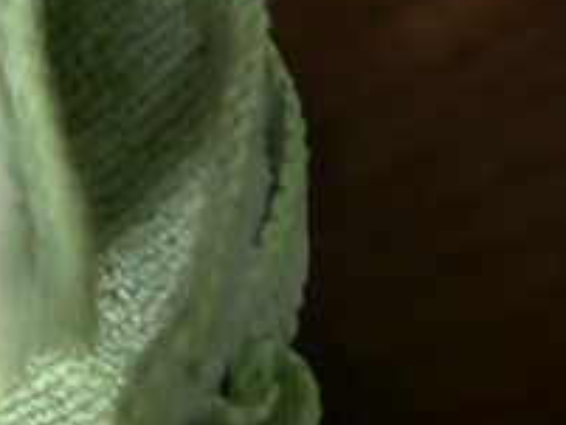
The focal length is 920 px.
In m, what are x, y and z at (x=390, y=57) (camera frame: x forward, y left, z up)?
(0.086, -0.010, 0.015)

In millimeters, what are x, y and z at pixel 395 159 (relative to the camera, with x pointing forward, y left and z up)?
(87, -10, 5)

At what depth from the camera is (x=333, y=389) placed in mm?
93

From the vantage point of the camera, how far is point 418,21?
8.4 cm

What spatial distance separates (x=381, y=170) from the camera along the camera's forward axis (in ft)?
0.288

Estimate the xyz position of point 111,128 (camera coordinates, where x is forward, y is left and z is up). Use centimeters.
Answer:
(9.1, 1.7, 0.9)

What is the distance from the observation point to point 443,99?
8.4cm

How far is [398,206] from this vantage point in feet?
0.286

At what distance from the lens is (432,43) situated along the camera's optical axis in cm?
8.3

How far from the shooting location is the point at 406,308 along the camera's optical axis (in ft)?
0.289

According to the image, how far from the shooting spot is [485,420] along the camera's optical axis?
0.086 meters

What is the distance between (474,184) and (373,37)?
0.055 ft

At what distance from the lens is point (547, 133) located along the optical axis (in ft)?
0.261
